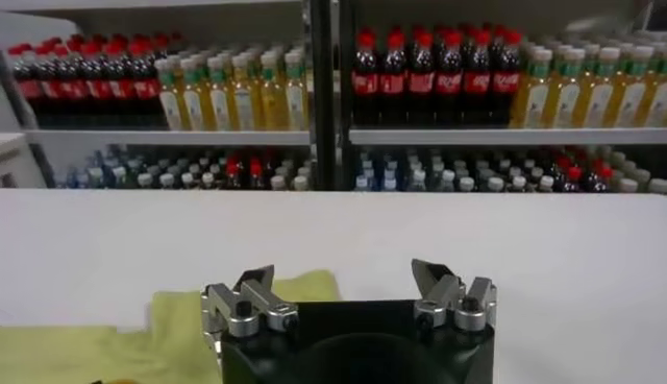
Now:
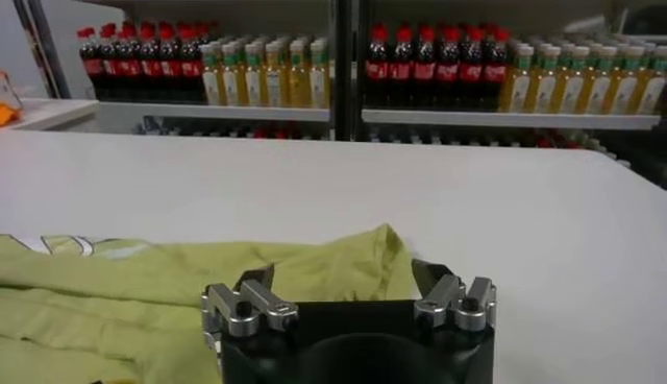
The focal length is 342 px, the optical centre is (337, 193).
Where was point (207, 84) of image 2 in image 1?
[166, 105]
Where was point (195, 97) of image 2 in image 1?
[153, 122]
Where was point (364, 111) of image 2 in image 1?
[351, 131]
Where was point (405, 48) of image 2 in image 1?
[398, 56]
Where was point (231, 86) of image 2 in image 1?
[194, 107]
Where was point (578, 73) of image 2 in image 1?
[607, 79]
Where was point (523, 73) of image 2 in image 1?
[540, 81]
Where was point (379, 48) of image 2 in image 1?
[367, 57]
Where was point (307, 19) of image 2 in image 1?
[284, 26]
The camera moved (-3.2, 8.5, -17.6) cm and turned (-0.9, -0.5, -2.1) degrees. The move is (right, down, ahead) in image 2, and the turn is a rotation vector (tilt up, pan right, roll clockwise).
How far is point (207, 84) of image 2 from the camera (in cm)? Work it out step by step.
In image 1: (166, 105)
Lens distortion: small
Corrected for the turn = (166, 105) rotated by (0.9, 0.5, 2.1) degrees = (172, 93)
Disparity in x = 172 - 207 = -35 px
Pixels from centre = 172 - 337 = -165 px
Depth = (focal length × move right - pixels from centre × move ahead) / disparity = (342 × (-3.2) - (-165) × (-17.6)) / (-35) = (-1094.4 - 2904) / (-35) = -3998.4 / (-35) = 114.2 cm
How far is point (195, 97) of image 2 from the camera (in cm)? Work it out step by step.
In image 1: (153, 122)
Lens distortion: small
Corrected for the turn = (153, 122) rotated by (0.9, 0.5, 2.1) degrees = (159, 110)
Disparity in x = 159 - 195 = -36 px
Pixels from centre = 159 - 337 = -178 px
Depth = (focal length × move right - pixels from centre × move ahead) / disparity = (342 × (-3.2) - (-178) × (-17.6)) / (-36) = (-1094.4 - 3132.8) / (-36) = -4227.2 / (-36) = 117.4 cm
